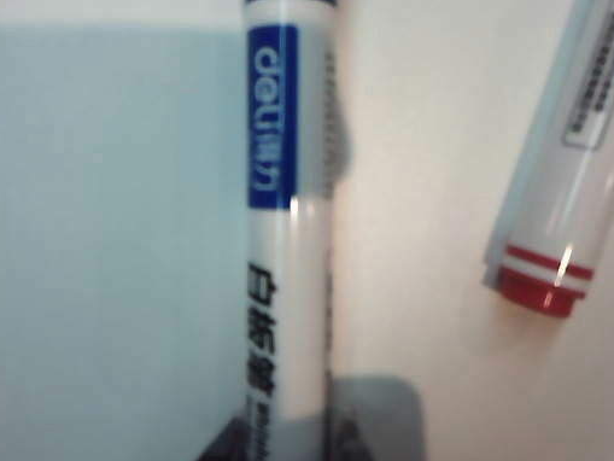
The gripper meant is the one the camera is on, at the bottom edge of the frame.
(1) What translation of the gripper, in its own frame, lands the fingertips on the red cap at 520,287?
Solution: Right by 1.6 inches, up by 0.9 inches and forward by 0.6 inches
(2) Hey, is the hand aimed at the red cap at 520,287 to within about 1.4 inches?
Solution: No
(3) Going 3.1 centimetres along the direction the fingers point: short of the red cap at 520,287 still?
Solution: No
